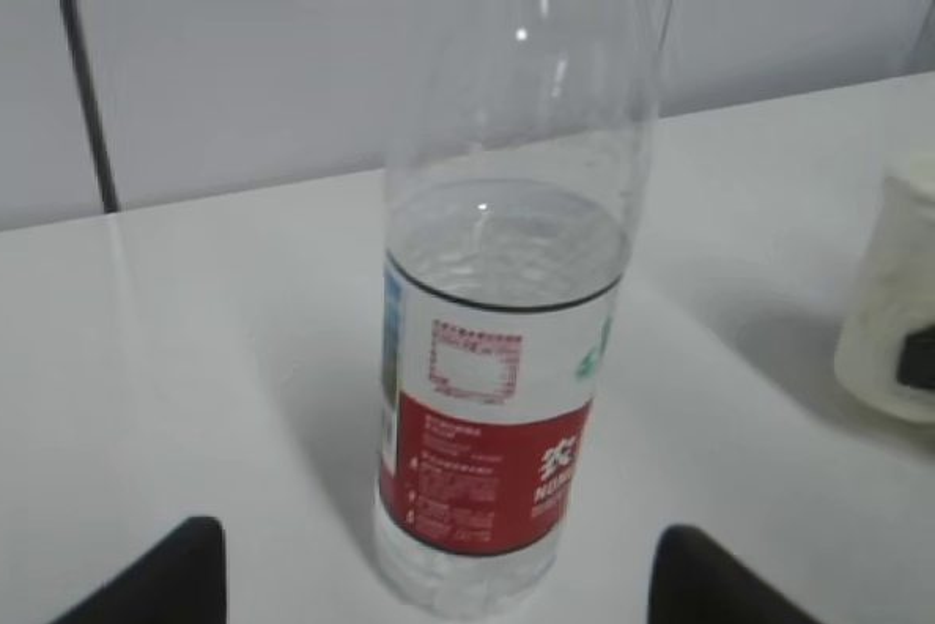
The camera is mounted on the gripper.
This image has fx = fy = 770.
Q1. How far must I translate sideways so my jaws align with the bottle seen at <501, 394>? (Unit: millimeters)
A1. right by 14

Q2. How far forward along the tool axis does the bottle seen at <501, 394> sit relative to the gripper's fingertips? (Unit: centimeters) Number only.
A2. 6.9

